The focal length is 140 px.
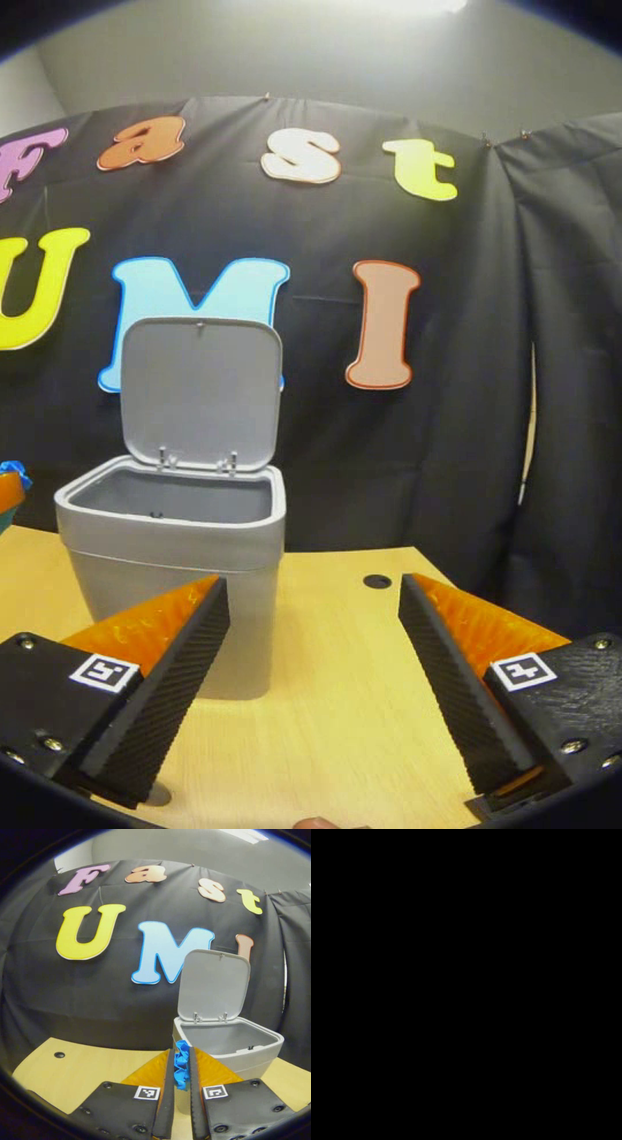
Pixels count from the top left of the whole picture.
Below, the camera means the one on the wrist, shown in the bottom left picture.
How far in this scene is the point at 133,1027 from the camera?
0.63 meters

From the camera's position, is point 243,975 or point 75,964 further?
point 75,964

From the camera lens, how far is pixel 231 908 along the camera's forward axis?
1.965 feet

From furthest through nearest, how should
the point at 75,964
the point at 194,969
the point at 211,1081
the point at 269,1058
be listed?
the point at 75,964 > the point at 194,969 > the point at 269,1058 > the point at 211,1081

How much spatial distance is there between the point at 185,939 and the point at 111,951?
34.6 centimetres

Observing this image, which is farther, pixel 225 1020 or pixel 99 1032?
pixel 99 1032

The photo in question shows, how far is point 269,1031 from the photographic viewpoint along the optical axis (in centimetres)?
22.4

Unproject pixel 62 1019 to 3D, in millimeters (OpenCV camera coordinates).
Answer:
(-481, 192, 566)

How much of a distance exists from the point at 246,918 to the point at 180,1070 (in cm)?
91.2

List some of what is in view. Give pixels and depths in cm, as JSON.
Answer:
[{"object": "grey desktop bin", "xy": [249, 1058], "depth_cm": 16.0}, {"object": "blue crumpled paper", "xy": [182, 1066], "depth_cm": 10.7}]

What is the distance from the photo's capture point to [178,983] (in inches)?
25.32

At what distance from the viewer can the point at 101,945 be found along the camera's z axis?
56.8cm

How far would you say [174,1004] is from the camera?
65.2 centimetres

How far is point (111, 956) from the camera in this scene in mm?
583

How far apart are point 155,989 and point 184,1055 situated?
512mm

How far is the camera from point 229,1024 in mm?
353

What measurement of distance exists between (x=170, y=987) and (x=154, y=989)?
0.07m

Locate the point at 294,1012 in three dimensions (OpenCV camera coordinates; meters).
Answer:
(0.784, 0.183, 0.476)
